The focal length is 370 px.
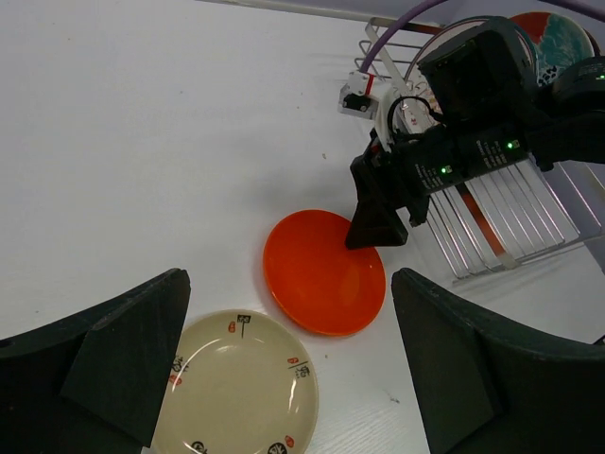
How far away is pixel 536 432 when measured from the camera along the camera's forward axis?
62 millimetres

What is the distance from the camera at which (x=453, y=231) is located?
0.553 m

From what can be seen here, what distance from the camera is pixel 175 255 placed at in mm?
371

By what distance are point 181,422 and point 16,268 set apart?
192 mm

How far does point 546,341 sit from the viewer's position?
0.241 feet

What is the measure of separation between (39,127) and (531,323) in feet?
2.186

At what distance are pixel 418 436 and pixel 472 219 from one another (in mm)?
338

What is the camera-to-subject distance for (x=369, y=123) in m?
0.593

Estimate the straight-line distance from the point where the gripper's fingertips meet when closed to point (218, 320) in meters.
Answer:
0.224

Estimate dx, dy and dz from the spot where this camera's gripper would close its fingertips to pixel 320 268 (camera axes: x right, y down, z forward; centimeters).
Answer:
(2.4, 2.5, 27.9)

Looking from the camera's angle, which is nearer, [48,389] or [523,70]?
[48,389]

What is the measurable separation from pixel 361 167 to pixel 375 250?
0.466 ft

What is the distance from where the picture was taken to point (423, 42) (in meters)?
0.798

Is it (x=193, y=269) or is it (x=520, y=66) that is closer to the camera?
(x=520, y=66)

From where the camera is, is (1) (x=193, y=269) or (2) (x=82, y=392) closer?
(2) (x=82, y=392)

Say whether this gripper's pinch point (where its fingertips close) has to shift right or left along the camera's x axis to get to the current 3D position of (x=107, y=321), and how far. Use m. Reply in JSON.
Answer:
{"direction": "left", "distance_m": 0.043}

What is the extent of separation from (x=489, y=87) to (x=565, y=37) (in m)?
0.376

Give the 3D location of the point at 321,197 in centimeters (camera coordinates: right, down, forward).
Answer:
(2.1, -4.6, 48.2)

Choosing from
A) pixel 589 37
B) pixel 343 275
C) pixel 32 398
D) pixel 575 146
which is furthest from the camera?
pixel 589 37

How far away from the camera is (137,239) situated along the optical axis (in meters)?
0.364

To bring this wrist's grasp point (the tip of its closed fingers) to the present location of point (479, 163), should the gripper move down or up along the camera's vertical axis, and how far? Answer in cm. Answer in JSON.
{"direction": "up", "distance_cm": 7.7}

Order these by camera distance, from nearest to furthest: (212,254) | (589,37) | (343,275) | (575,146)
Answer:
(575,146) < (212,254) < (343,275) < (589,37)

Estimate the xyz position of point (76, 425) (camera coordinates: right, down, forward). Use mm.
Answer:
(-49, 41, 77)

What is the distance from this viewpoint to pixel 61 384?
7.3 cm

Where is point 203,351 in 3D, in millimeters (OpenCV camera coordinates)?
(-93, 109, 337)

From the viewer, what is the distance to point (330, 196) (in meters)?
0.489
